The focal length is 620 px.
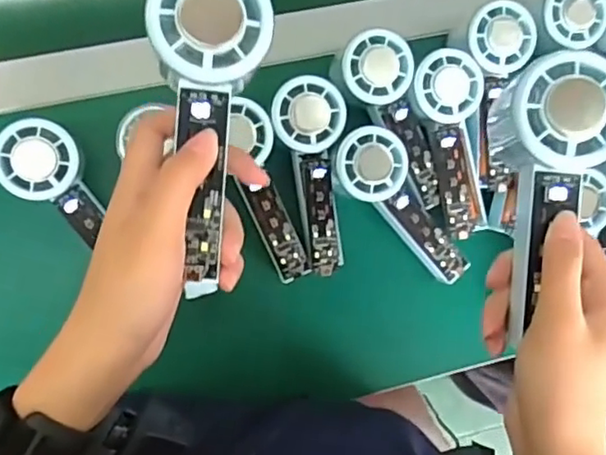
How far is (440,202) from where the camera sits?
20.35 inches

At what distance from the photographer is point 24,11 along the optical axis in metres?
0.99

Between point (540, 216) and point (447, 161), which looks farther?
point (447, 161)

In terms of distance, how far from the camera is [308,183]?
1.616 feet

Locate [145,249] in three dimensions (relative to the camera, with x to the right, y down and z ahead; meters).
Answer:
(-0.071, 0.010, 0.280)

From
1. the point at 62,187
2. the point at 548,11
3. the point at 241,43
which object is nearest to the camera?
the point at 241,43

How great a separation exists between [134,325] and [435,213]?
0.31 metres

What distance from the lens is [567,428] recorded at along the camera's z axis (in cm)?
29.3

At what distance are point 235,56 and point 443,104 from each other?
0.820 ft

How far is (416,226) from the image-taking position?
509 millimetres

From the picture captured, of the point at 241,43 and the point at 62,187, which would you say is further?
the point at 62,187

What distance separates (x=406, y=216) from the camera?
1.658 ft

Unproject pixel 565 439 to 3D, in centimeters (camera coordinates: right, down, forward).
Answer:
(12.4, 10.0, 29.3)

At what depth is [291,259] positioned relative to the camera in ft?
1.63

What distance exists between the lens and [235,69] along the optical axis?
11.55 inches

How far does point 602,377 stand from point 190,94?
0.24m

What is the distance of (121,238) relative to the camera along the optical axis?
0.933 ft

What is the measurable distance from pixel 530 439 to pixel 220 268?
17.4cm

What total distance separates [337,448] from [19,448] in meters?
0.18

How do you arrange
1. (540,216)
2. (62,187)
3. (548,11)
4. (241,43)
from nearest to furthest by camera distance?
(241,43), (540,216), (62,187), (548,11)

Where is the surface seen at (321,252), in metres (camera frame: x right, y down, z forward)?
(0.015, 0.020, 0.498)

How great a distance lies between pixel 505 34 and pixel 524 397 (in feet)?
1.01

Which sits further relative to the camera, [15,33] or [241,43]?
[15,33]
